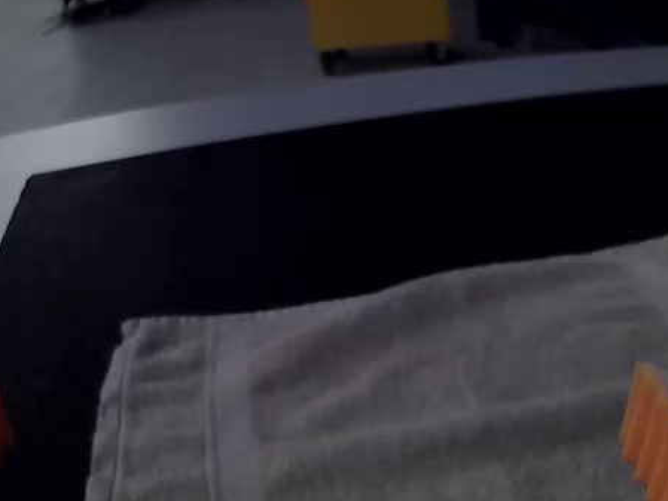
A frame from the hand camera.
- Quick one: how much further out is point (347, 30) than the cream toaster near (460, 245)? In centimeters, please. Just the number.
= No cream toaster in this image.
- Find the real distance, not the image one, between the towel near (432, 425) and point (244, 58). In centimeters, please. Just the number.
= 394.5
